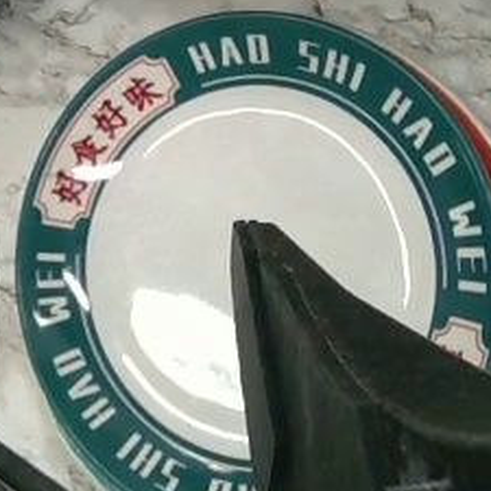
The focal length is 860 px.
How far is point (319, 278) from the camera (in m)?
0.114
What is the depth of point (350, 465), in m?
0.068
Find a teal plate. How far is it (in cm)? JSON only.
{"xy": [267, 116], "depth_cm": 34.6}
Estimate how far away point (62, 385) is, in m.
0.361
